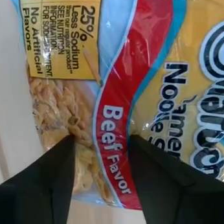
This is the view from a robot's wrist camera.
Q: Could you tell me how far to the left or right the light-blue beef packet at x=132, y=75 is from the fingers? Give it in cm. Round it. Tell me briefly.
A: Probably 1 centimeter to the right.
